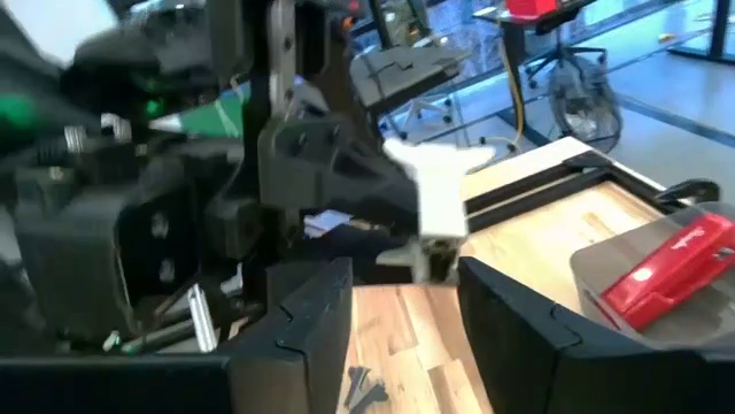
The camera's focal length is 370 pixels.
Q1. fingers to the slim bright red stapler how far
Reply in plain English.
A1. The slim bright red stapler is 43.3cm away.

